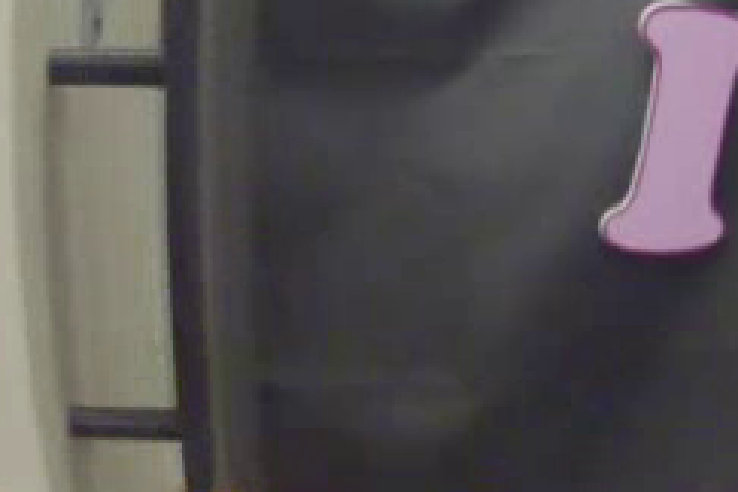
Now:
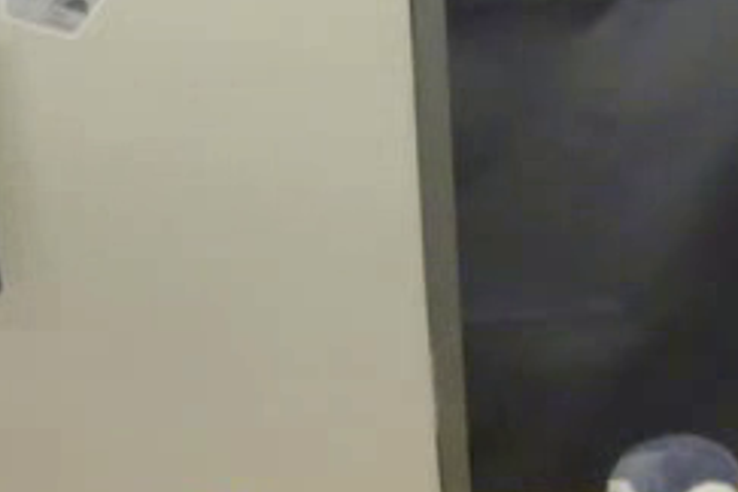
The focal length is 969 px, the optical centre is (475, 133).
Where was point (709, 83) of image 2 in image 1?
[562, 152]
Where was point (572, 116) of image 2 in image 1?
[410, 178]
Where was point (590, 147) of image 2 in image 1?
[428, 211]
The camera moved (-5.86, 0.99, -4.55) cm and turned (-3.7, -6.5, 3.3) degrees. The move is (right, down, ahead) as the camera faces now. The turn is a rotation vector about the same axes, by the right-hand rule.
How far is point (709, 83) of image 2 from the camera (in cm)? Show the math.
In image 1: (562, 152)
Lens distortion: too large to triangulate
Depth by eye ≈ 106.5 cm
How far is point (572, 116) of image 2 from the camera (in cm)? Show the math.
In image 1: (410, 178)
Lens distortion: small
Corrected for the turn = (410, 178) rotated by (3.7, 6.5, -3.3) degrees = (521, 116)
Shift in x = 521 − 572 = -51 px
Pixels from centre = 521 − 475 = 46 px
Depth = (focal length × move right − pixels from centre × move ahead) / shift = (969 × (-5.86) − 46 × (-4.55)) / (-51) = (-5678.34 − (-209.3)) / (-51) = -5469.04 / (-51) = 107.2 cm
